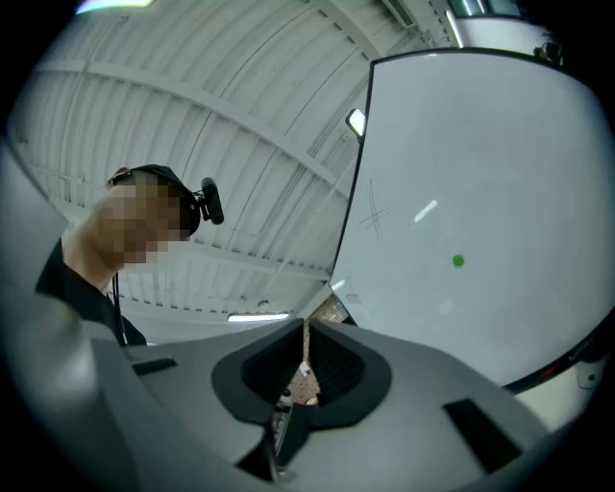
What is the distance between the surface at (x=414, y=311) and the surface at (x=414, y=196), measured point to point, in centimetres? Around 39.6 centimetres.
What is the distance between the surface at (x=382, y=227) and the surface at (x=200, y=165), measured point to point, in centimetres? Around 168.6 centimetres.
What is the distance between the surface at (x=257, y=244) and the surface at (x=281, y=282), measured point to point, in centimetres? Around 117.0 centimetres.
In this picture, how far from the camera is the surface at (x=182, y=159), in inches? 41.0 inches.
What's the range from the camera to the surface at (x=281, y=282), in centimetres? 294.0 centimetres or so.
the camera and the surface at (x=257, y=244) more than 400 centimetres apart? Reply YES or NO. NO
